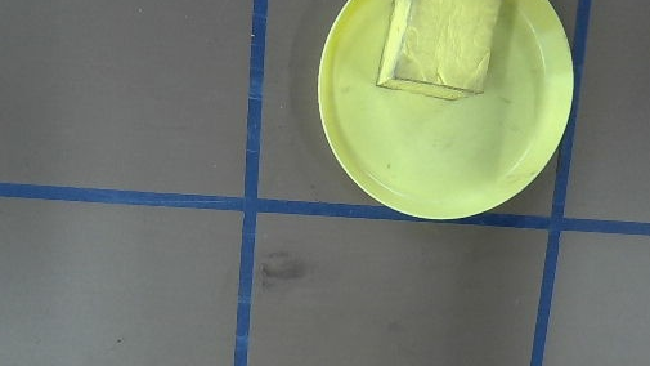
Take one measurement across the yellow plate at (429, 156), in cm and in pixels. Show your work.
Physical size ≈ 18.4 cm
Edges: (318, 84), (572, 84)
Apparent size = 572 - 318 = 254 px
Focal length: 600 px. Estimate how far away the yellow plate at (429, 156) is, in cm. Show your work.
Depth = focal length · physical size / apparent size = 600 · 18.4 / 254 = 43.5 cm
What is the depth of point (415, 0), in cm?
36.7
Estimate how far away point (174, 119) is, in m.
0.426
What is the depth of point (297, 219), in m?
0.446
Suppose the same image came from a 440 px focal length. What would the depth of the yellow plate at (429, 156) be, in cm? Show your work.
Depth = focal length · physical size / apparent size = 440 · 18.4 / 254 = 31.9 cm
